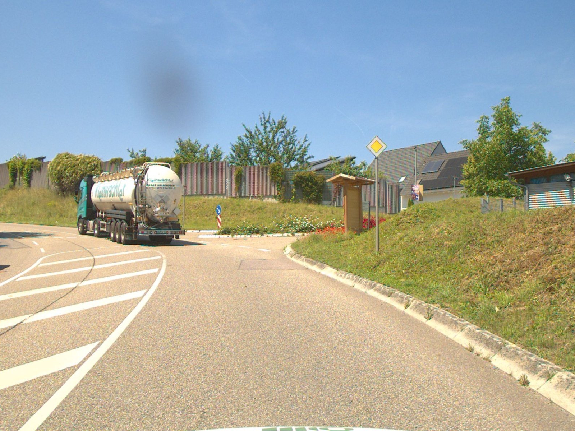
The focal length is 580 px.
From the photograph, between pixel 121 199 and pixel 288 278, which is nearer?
pixel 288 278

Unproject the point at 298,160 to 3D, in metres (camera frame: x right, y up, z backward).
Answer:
(1.11, 5.26, -57.89)

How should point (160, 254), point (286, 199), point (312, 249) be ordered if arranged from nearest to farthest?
point (312, 249) < point (160, 254) < point (286, 199)

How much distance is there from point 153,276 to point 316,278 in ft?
13.0

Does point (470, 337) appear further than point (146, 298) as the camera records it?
No

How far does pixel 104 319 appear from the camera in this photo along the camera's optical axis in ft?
27.5

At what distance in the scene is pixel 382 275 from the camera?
39.3ft

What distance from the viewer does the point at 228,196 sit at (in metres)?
53.4

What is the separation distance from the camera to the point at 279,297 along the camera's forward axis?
10407mm

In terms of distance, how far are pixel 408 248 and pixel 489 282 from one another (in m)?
4.70

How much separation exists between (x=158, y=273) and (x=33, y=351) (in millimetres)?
8473

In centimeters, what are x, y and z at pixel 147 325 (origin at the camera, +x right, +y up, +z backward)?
(-190, -143, -786)

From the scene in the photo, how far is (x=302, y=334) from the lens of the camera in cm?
738

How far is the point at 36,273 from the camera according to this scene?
50.6 ft

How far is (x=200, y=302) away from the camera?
10.00 meters

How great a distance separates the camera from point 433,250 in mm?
12300

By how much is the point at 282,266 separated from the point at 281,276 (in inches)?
95.3

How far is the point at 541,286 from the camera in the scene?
25.4ft

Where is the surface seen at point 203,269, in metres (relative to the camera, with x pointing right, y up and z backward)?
(-2.27, -1.41, -15.75)

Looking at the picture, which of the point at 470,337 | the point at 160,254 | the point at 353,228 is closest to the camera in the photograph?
the point at 470,337

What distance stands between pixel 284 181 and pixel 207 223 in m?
8.60

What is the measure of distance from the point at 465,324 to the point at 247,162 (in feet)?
161
